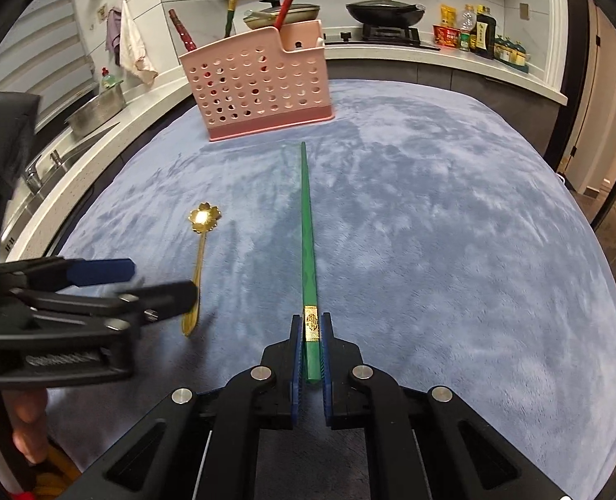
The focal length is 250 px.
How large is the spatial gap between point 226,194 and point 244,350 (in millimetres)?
153

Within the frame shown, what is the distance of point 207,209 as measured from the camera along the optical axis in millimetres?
206

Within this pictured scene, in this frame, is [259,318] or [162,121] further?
[162,121]

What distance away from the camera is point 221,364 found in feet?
0.432

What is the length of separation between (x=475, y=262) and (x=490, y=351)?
6.1 cm

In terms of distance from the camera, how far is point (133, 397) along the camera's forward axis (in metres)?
0.120

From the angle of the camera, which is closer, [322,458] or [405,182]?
[322,458]

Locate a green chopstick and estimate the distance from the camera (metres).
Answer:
[306, 230], 0.176 metres

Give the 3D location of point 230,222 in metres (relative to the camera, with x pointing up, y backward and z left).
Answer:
(0.024, -0.207, 0.065)

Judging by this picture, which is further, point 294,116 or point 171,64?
point 171,64

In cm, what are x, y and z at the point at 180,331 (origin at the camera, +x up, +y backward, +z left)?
(-5.3, -14.8, 8.5)

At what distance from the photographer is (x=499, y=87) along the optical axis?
55.2 cm

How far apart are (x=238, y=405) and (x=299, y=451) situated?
0.070 m

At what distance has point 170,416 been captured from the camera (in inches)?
2.03

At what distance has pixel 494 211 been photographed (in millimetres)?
167

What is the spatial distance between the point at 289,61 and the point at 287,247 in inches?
9.26

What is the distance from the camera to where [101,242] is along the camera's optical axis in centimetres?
22.4

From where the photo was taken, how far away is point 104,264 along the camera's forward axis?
14.2cm
